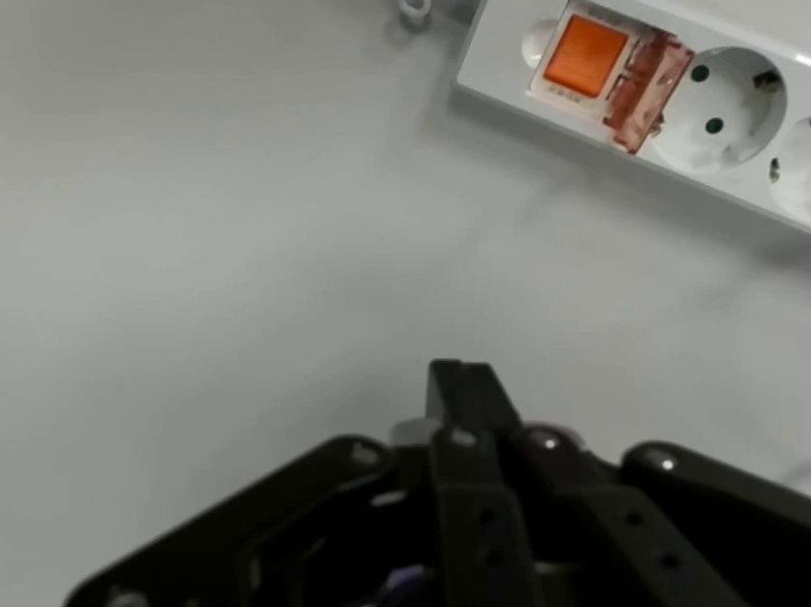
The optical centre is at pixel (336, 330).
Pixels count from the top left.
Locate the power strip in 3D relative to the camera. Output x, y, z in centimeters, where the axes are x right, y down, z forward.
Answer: (14.3, -6.6, 23.1)
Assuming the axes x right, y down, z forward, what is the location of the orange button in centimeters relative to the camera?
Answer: (8.6, -9.7, 23.8)
